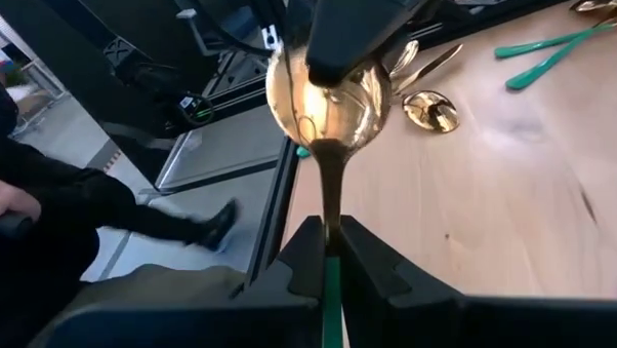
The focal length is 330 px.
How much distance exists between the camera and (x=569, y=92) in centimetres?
29.4

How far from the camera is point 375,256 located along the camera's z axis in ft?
0.250

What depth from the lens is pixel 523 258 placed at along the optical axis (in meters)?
0.214

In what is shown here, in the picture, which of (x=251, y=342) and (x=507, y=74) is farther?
(x=507, y=74)

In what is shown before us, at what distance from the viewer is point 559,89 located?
0.301 m

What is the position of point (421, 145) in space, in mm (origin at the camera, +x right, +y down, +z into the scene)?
(109, -28, 325)

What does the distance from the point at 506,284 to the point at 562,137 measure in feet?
0.450

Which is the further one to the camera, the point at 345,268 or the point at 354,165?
the point at 354,165

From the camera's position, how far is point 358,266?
0.077m

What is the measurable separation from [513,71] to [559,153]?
0.125m

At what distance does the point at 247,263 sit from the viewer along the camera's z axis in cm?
31.0

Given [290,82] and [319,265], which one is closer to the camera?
[319,265]

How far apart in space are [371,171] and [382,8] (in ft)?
0.769

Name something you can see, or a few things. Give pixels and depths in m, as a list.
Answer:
- spoon [325, 104]: 0.100 m

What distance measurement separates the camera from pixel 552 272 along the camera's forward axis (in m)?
0.202

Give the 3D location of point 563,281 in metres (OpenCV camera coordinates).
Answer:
(0.148, 0.063, 0.196)

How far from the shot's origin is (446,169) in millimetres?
292

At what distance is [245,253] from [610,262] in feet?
0.881
